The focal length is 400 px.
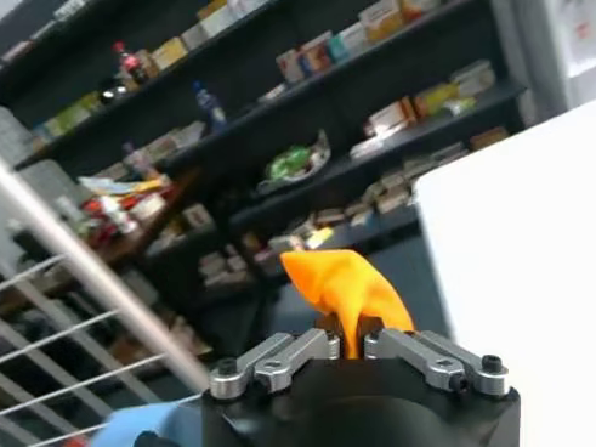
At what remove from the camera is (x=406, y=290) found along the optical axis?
1638mm

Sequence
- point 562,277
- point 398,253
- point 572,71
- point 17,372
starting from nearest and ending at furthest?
1. point 562,277
2. point 572,71
3. point 398,253
4. point 17,372

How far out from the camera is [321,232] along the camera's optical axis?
6.715 ft

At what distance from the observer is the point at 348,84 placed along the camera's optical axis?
1745mm

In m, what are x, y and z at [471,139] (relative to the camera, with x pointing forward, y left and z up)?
(1.737, -0.781, 0.378)

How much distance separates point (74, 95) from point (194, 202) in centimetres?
74.5

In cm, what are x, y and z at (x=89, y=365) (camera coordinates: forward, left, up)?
(225.6, 114.2, -77.6)

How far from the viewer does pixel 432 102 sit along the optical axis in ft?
5.492

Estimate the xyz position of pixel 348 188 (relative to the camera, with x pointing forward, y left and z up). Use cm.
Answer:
(204.7, -26.6, 17.7)

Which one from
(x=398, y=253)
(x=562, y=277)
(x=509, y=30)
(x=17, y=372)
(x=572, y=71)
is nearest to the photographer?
(x=562, y=277)

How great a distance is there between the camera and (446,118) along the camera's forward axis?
156.4cm

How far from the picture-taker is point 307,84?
156.9 centimetres

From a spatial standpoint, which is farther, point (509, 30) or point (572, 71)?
point (509, 30)

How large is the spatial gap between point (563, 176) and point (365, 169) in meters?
1.545

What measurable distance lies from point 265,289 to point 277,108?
93.1 centimetres

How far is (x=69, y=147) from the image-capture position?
2.115 m

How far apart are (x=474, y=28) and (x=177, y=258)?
189.9 centimetres

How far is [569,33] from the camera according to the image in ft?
4.134

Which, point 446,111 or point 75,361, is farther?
point 75,361

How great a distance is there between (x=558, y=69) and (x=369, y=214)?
1004mm

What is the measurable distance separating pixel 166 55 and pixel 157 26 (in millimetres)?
215

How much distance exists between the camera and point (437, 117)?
1617 mm

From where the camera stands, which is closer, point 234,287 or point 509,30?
point 509,30
